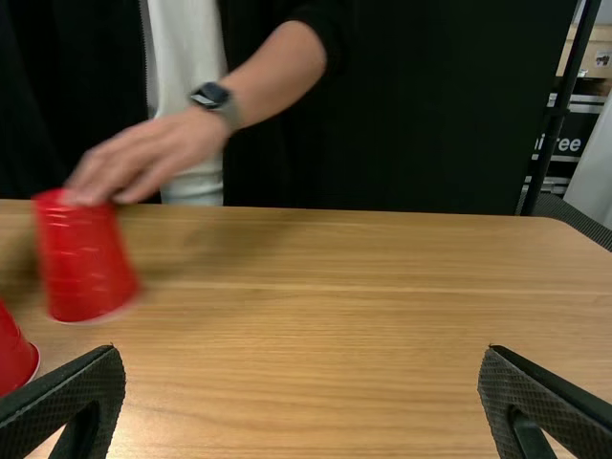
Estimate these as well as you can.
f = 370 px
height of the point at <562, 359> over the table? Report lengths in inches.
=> 0 in.
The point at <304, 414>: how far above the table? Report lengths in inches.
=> 0 in.
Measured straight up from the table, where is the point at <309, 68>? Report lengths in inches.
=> 9 in.
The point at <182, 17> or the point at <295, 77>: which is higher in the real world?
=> The point at <182, 17>.
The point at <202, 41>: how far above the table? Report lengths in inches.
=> 10 in.
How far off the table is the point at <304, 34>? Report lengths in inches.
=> 11 in.
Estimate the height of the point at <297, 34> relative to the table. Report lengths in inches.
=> 11 in.
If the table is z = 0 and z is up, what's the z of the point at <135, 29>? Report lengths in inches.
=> 11 in.
